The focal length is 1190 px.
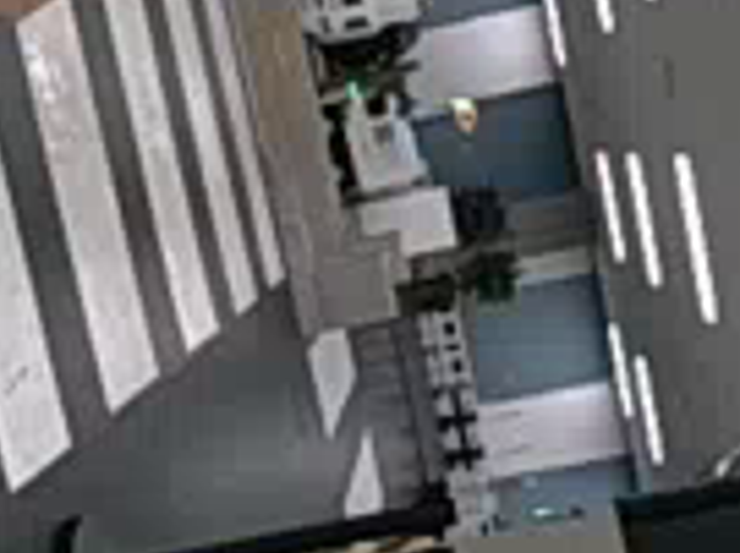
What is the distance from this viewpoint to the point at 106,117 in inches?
146.97

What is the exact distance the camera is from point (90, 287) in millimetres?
3239

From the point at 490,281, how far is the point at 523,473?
1920 mm

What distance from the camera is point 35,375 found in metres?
2.730

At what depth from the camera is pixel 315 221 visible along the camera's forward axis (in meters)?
7.294

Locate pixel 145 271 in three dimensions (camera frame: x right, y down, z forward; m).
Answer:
(-0.720, -0.016, 3.795)

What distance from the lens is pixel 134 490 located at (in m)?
3.284

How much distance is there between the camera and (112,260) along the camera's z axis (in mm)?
3484

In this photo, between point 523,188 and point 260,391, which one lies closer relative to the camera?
point 260,391

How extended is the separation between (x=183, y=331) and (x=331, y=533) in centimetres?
157.4

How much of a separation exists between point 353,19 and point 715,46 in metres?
3.094

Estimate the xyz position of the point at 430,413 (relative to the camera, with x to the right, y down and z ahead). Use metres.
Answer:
(0.586, 1.363, 11.802)

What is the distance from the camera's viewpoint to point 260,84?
22.468ft

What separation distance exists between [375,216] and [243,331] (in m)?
5.160

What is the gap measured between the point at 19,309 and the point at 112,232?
0.850 metres

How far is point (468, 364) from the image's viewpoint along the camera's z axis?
1170.6 cm

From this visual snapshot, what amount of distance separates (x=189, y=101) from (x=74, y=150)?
1.622m

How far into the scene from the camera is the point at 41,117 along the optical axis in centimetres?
312.6

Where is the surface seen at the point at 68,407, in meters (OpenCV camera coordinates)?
(-0.741, 0.324, 2.897)
